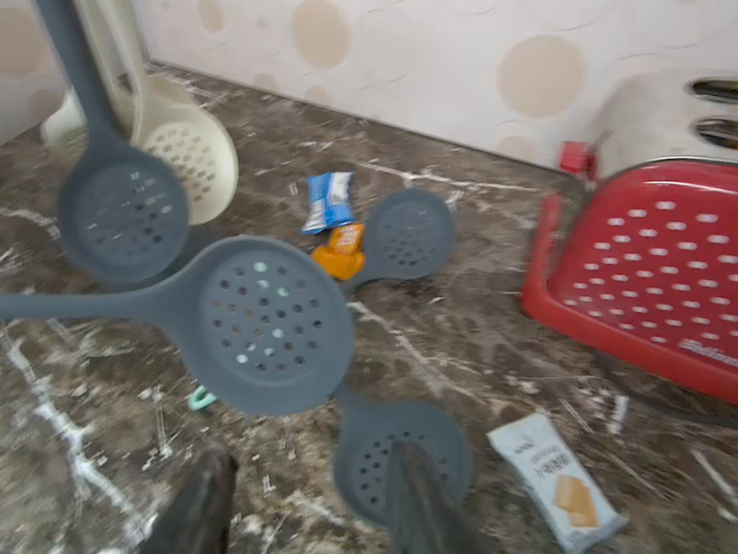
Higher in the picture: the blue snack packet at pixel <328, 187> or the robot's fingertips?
In the picture, the blue snack packet at pixel <328, 187> appears higher than the robot's fingertips.
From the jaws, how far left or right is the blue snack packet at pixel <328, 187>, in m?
The left-right offset of the blue snack packet at pixel <328, 187> with respect to the end effector is 0.017 m right.
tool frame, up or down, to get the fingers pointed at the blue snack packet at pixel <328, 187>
To aim directly at the blue snack packet at pixel <328, 187>, the end effector must shift, in its own frame, down.
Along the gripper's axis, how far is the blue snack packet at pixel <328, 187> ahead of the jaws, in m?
Counting only the direction the gripper points, the blue snack packet at pixel <328, 187> is ahead of the jaw tips by 0.430 m.
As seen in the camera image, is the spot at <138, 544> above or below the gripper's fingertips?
In the camera image, the spot at <138, 544> is below the gripper's fingertips.
